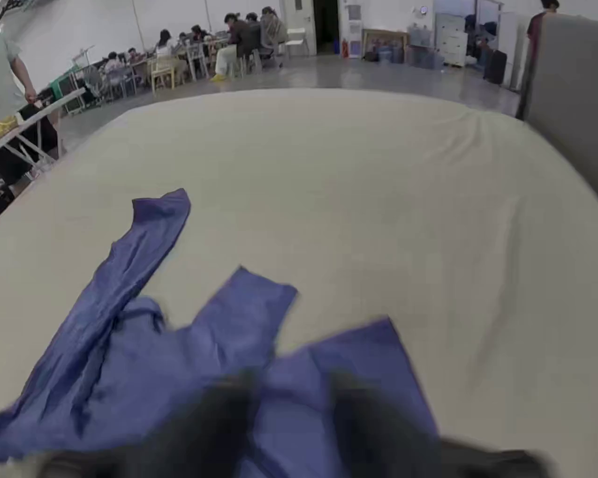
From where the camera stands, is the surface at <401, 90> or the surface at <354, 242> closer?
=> the surface at <354, 242>
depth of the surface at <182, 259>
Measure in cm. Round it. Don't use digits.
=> thirty-four centimetres
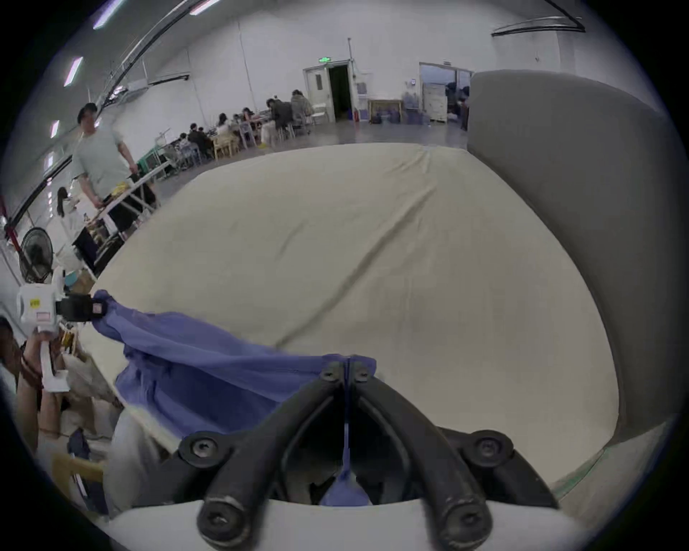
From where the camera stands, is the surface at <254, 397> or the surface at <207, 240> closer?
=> the surface at <254, 397>
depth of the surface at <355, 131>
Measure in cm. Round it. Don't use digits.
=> four hundred nine centimetres
